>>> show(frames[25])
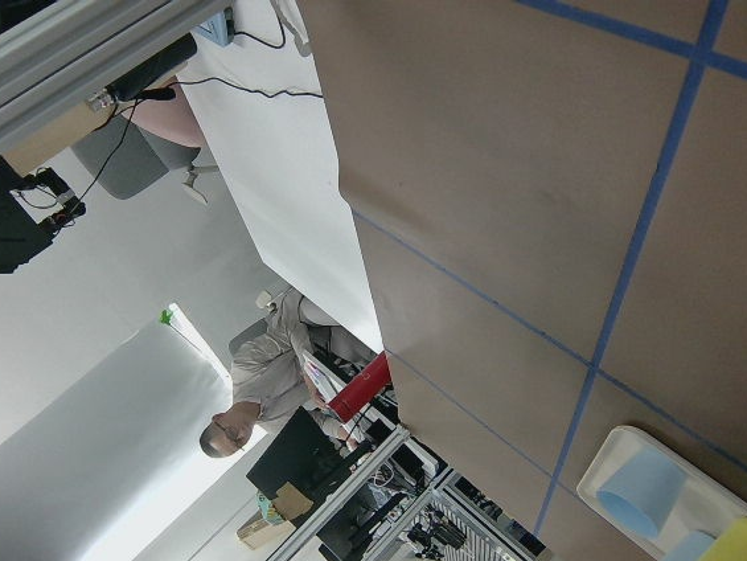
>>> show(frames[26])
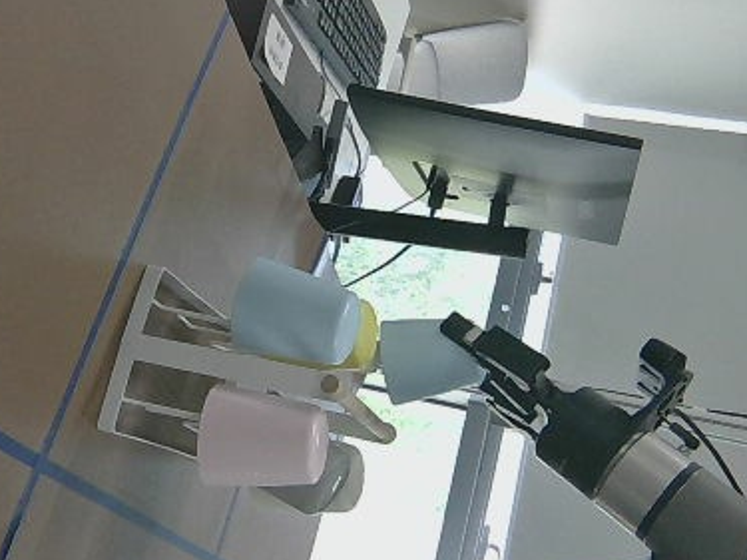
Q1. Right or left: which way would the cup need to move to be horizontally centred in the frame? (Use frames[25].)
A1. left

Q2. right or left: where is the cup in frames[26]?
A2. left

